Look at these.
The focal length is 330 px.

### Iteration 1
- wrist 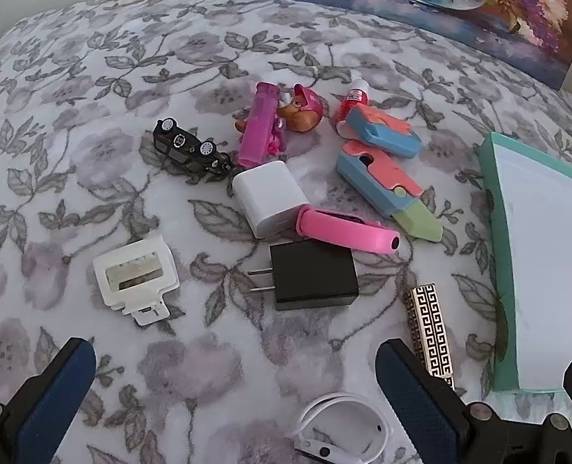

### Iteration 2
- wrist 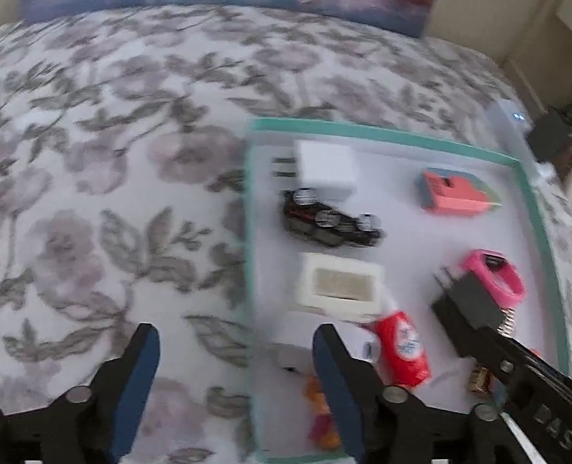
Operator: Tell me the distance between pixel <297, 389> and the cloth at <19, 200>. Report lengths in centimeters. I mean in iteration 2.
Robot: 26
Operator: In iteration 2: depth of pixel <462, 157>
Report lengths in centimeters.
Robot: 29
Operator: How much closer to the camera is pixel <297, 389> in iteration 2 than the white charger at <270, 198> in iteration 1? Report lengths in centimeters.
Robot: 3
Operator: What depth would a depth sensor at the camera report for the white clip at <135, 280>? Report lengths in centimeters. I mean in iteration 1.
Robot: 19
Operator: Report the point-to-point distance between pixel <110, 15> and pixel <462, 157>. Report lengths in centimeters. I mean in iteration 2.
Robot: 45
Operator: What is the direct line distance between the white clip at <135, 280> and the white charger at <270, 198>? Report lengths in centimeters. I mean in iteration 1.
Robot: 10
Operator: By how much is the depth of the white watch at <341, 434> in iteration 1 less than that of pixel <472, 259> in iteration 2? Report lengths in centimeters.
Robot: 6
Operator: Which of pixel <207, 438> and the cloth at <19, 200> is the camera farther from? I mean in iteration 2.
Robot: cloth at <19, 200>
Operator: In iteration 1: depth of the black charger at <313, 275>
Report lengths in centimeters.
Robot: 20
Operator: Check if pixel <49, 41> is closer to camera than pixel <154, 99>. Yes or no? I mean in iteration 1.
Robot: no
